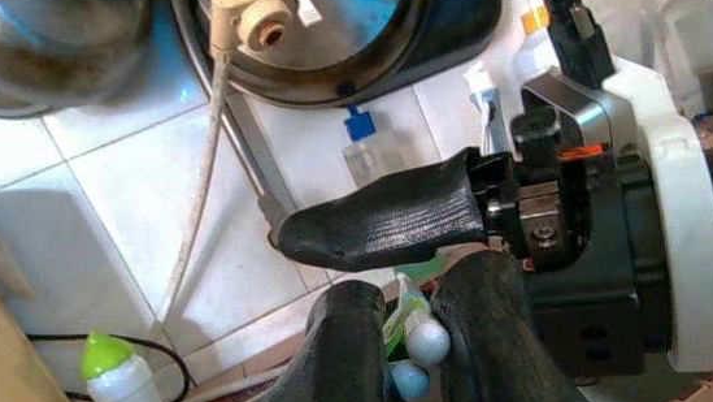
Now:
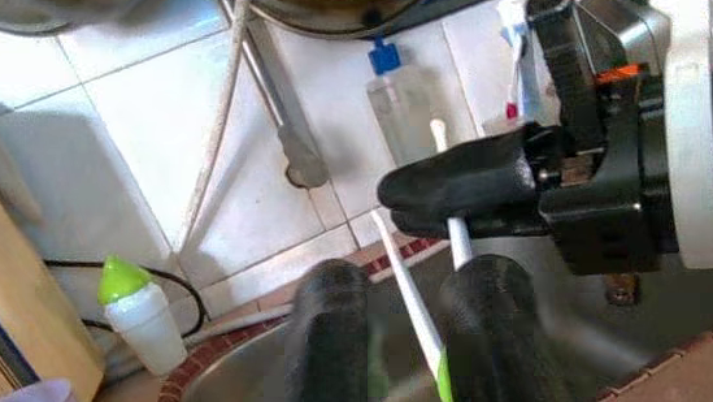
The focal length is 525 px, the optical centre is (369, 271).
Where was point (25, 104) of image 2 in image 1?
[9, 184]
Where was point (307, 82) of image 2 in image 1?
[285, 150]
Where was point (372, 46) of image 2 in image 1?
[347, 114]
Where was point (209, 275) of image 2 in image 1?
[194, 341]
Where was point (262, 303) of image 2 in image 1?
[248, 368]
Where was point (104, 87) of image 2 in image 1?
[88, 164]
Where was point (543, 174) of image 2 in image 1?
moved
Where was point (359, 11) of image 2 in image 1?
[333, 83]
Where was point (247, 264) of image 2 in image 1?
[232, 328]
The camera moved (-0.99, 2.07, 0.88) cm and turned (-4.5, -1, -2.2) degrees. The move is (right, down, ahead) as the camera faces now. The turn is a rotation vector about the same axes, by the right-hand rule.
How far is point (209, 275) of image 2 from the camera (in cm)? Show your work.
Same point in image 1: (194, 341)
Lens distortion: small
Without the rotation = (194, 341) rotated by (4.5, 1, 2.2) degrees = (204, 293)
Shift in y = 293 - 275 = 18 px
Pixels from centre = 293 - 271 = 22 px
Depth = (focal length · move down - pixels from centre · move ahead) / shift = (525 · 2.07 - 22 · 0.88) / 18 = (1086.75 - 19.36) / 18 = 1067.39 / 18 = 59.3 cm
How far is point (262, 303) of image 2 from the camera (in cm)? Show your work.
Same point in image 1: (248, 368)
Lens distortion: small
Without the rotation = (248, 368) rotated by (4.5, 1, 2.2) degrees = (256, 321)
Shift in y = 321 - 303 = 18 px
Pixels from centre = 321 - 271 = 50 px
Depth = (focal length · move down - pixels from centre · move ahead) / shift = (525 · 2.07 - 50 · 0.88) / 18 = (1086.75 - 44) / 18 = 1042.75 / 18 = 57.9 cm
